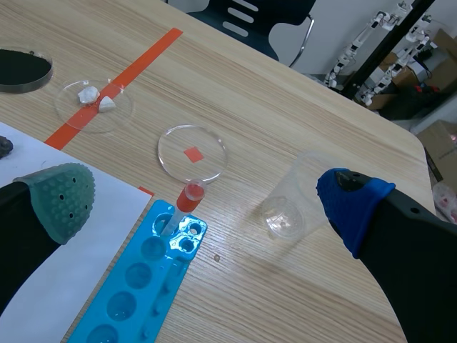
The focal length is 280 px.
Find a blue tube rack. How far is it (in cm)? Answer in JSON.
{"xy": [142, 286], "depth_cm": 20.3}
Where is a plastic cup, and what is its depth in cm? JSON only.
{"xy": [290, 207], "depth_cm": 30.5}
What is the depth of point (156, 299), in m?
0.202
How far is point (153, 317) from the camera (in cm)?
20.0
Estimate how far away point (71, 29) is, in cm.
41.5
